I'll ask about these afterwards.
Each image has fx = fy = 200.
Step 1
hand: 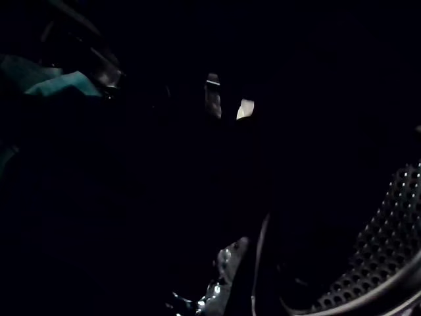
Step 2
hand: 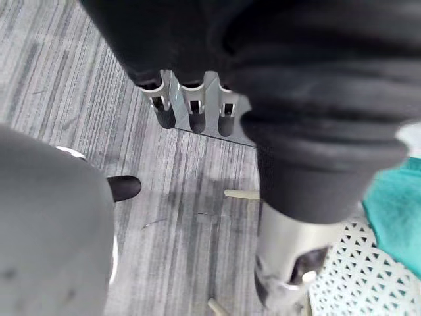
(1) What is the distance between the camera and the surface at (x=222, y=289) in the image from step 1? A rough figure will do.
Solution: 7 centimetres
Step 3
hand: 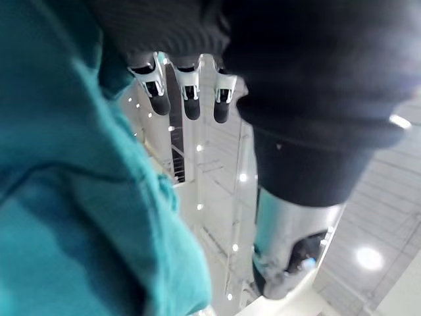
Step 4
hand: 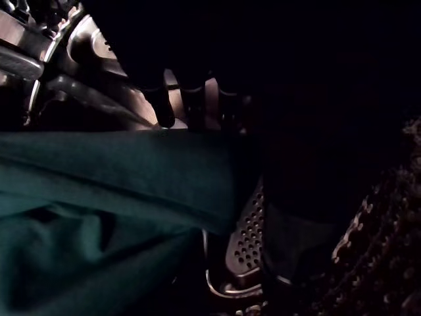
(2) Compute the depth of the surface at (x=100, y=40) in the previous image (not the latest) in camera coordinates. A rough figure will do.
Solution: 6 centimetres
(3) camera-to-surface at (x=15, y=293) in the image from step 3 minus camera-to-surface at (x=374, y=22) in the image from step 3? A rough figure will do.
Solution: 3 centimetres
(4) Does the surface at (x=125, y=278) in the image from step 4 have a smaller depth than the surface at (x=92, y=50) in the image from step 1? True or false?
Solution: false
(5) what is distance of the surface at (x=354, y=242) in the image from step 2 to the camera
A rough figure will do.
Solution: 22 centimetres
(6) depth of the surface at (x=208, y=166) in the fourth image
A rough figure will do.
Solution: 11 centimetres
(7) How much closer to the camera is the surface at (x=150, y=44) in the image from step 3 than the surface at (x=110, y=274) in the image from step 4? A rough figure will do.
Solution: 6 centimetres
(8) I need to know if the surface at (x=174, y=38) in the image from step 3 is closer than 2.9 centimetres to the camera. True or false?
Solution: false
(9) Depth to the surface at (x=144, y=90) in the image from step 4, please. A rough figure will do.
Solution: 9 centimetres
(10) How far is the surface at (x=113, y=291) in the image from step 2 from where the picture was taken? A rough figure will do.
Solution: 52 centimetres
